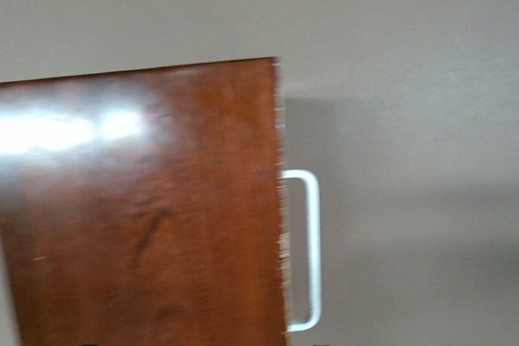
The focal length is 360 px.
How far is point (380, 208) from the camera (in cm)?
50.4
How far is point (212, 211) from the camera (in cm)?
30.3
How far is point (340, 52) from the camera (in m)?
0.467
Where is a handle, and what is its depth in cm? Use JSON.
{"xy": [313, 250], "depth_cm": 52.1}
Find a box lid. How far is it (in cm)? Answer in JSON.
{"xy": [142, 242], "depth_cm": 31.3}
